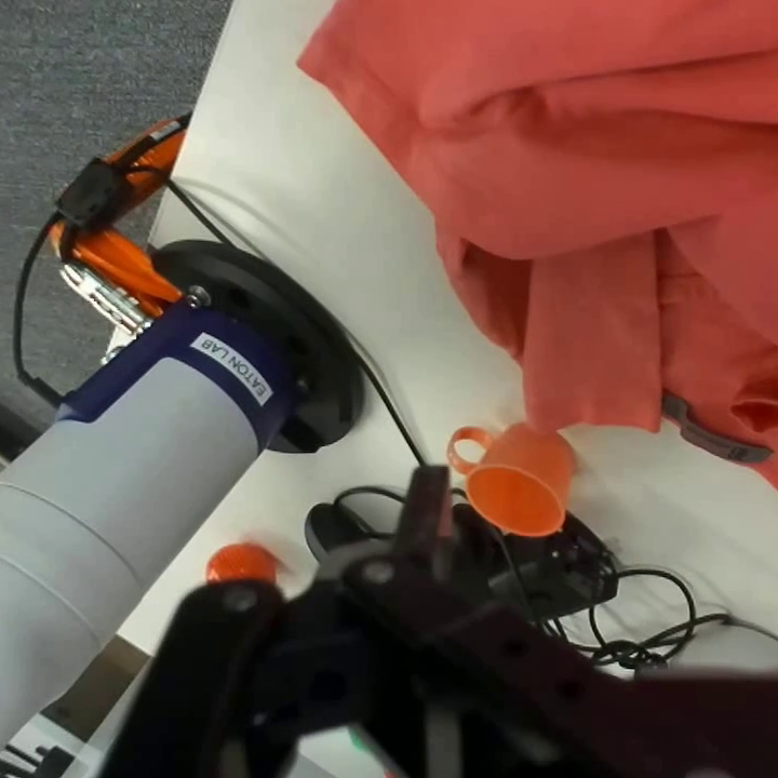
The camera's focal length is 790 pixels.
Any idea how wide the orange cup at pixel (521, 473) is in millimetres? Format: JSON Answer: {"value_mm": 66}
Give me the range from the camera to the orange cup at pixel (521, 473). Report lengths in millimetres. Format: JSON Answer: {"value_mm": 432}
